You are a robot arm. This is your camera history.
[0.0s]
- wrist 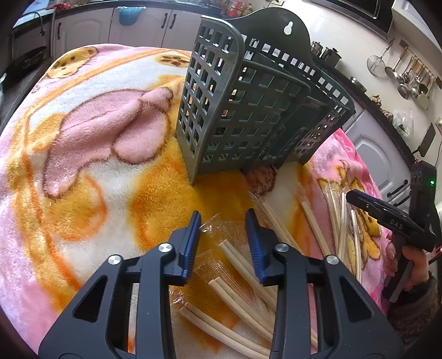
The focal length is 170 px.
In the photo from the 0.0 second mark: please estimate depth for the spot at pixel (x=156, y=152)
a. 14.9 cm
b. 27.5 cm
a.
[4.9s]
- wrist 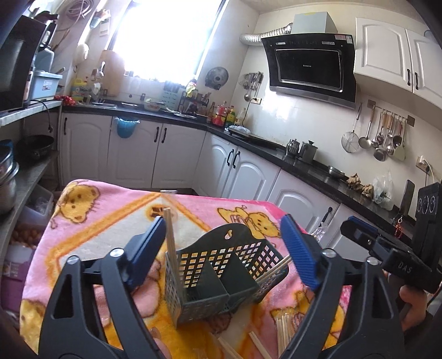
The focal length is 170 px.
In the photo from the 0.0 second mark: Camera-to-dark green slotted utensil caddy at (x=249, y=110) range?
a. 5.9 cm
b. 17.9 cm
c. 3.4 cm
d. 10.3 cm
d.
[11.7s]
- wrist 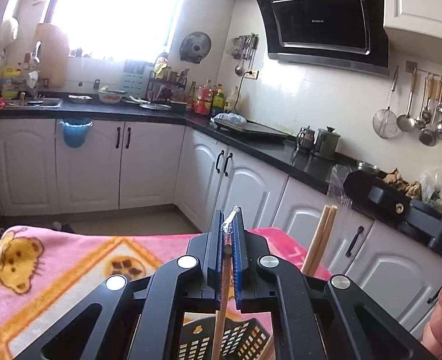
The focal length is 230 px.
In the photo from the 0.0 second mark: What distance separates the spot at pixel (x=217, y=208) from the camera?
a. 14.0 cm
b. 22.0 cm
a.
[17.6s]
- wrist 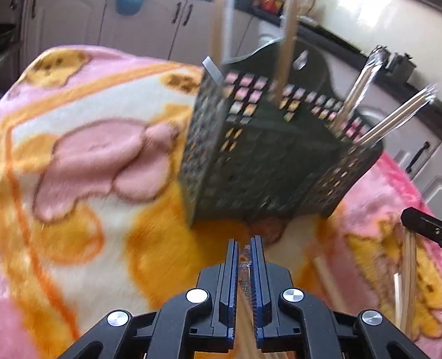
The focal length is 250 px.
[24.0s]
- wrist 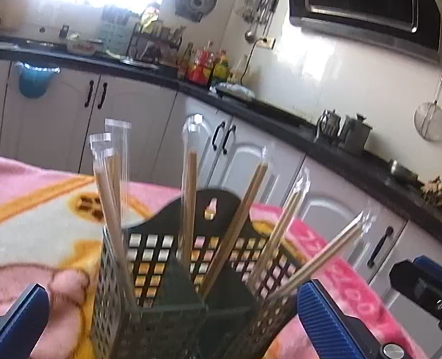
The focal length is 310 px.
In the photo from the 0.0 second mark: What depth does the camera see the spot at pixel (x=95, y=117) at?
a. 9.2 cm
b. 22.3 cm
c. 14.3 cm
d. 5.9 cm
c.
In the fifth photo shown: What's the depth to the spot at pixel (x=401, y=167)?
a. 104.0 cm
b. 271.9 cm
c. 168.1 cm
a.
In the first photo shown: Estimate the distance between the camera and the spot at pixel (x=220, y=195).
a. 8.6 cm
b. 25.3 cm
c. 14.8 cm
c.
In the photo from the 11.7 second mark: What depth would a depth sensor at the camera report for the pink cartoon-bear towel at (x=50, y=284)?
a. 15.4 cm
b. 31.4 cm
b.
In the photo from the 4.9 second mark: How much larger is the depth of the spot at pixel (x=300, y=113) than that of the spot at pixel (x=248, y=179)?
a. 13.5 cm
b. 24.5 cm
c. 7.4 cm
b.
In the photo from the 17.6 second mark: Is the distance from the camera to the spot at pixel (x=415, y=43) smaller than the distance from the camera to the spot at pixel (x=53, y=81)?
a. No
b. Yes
a.
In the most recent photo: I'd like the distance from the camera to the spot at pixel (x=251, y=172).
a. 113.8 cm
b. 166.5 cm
a.
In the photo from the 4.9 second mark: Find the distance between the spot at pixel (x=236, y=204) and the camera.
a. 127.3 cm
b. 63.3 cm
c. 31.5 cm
b.
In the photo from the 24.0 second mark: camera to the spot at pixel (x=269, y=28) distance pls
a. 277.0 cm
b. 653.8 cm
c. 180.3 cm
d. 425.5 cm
c.
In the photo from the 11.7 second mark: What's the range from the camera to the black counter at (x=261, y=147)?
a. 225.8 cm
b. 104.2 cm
b.
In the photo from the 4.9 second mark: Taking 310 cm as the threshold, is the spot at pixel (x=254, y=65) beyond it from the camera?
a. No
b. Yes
a.
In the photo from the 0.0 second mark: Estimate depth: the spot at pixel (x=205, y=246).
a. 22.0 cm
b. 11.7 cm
b.
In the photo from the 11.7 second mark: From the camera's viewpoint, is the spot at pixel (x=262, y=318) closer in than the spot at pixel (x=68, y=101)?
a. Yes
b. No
a.
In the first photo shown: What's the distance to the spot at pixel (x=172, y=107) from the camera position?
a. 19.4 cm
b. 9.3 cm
a.
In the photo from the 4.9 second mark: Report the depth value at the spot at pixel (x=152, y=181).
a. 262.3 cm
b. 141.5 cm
b.
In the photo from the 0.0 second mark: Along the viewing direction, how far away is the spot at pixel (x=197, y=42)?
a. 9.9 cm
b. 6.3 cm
a.
